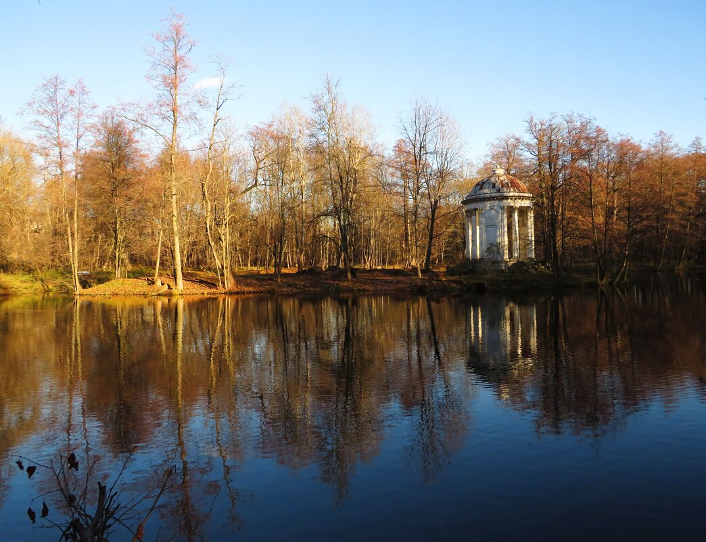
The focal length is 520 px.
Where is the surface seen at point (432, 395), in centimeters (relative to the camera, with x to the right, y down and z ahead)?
(152, 238, 1001)

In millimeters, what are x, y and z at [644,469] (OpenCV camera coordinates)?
(3629, 2478, 6512)

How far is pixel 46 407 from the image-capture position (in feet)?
31.7

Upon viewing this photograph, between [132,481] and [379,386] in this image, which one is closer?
[132,481]

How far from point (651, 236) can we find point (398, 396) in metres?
54.5

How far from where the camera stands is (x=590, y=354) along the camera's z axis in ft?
44.4

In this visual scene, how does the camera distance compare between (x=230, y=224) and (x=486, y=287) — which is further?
(x=230, y=224)

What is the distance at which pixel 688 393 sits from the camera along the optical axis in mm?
9766

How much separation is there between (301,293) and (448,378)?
2662cm

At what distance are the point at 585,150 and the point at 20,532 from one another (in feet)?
131

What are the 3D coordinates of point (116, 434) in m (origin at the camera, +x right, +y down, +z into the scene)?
(-3.70, 2.55, 8.17)

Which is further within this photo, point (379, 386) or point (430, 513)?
point (379, 386)

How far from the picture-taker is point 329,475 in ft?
21.6

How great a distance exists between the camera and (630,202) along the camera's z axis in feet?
138

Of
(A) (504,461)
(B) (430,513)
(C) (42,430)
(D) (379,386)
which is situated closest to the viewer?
(B) (430,513)

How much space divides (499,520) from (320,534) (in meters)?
1.87

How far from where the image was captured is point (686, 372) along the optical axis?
37.2 ft

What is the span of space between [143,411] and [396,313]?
52.4 feet

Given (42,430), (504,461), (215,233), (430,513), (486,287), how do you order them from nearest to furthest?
(430,513)
(504,461)
(42,430)
(486,287)
(215,233)

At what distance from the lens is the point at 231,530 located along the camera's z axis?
5.38 meters

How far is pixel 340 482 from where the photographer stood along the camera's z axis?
6.40 metres

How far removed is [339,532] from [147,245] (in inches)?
1590

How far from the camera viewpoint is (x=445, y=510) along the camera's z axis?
566 centimetres
